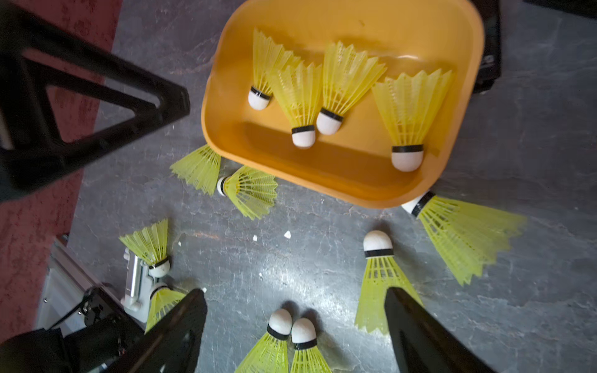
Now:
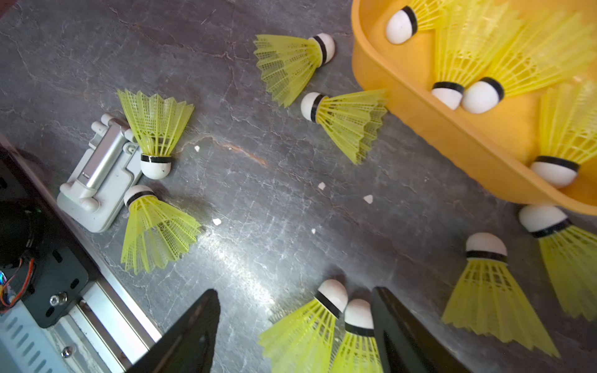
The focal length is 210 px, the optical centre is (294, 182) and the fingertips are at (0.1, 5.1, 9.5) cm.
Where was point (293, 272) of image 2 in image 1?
[257, 310]
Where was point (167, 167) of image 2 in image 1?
[165, 266]
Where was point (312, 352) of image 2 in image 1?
out of view
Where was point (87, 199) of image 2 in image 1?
[134, 304]
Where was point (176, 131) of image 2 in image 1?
[164, 240]
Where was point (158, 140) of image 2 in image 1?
[158, 250]
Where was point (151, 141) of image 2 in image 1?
[155, 252]
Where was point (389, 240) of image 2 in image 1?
[312, 262]
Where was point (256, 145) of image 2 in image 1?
[208, 226]
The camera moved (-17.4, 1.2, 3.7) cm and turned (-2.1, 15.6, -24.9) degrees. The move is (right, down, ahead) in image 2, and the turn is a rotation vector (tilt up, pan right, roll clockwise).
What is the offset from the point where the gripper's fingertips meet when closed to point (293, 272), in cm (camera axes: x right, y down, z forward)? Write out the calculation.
Same point in image 1: (257, 310)
Lens distortion: small
With the camera's turn undone = (257, 310) rotated by (2.1, -15.6, 24.9) degrees = (140, 272)
Disparity in x = 140 - 293 = -153 px
Pixels from centre = 140 - 294 = -154 px
Depth = (focal length * move right - pixels from centre * move ahead) / disparity = (210 * (-17.4) - (-154) * 3.7) / (-153) = (-3654 - (-569.8)) / (-153) = -3084.2 / (-153) = 20.2 cm
Right of the camera: about -0.1 cm
Down from the camera: about 8.0 cm
From the fingertips = (right, down, depth) - fingertips = (-0.1, 8.0, 20.2) - (0.1, 5.1, 9.5) = (-0.2, 2.9, 10.7) cm
Would the fingertips close on that exact spot? no
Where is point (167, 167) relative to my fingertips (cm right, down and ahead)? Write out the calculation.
Same point in image 1: (165, 266)
Lens distortion: small
With the camera's turn undone = (165, 266) rotated by (2.1, -15.6, 24.9) degrees = (40, 187)
Disparity in x = 40 - 167 = -127 px
Pixels from centre = 40 - 294 = -254 px
Depth = (focal length * move right - pixels from centre * move ahead) / disparity = (210 * (-17.4) - (-254) * 3.7) / (-127) = (-3654 - (-939.8)) / (-127) = -2714.2 / (-127) = 21.4 cm
Right of the camera: about -13.1 cm
Down from the camera: about -1.4 cm
From the fingertips = (right, down, depth) - fingertips = (-13.1, -1.4, 21.4) - (0.1, 5.1, 9.5) = (-13.2, -6.5, 11.9) cm
Would the fingertips close on that exact spot? no
